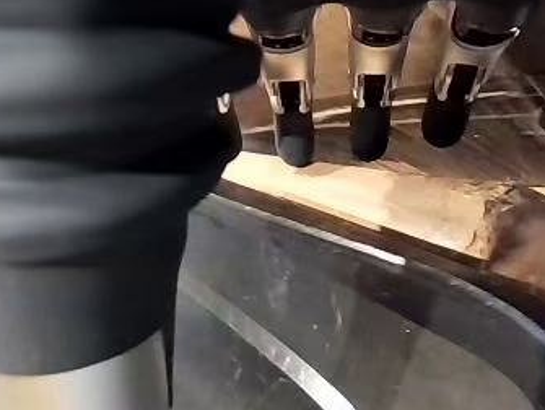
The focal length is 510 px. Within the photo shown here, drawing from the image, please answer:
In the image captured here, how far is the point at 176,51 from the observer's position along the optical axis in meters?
0.055

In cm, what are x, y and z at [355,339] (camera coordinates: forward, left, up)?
(14.7, -2.4, -3.9)

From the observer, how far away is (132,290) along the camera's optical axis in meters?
0.066

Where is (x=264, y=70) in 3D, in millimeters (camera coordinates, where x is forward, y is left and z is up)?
(136, 2, 35)

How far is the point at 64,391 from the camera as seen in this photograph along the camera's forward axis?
0.227ft

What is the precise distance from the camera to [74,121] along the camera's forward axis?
0.052 metres

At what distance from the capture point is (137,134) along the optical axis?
0.056 metres

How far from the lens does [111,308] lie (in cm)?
6.5

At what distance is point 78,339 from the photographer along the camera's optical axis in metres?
0.066

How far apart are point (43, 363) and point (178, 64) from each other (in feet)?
0.134

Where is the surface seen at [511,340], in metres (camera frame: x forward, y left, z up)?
(0.110, -0.054, -0.031)

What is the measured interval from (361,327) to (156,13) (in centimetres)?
11.4

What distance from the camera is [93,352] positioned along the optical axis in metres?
0.067

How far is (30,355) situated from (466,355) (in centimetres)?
9.4

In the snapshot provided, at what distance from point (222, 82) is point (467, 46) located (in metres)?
0.080

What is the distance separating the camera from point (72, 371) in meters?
0.068
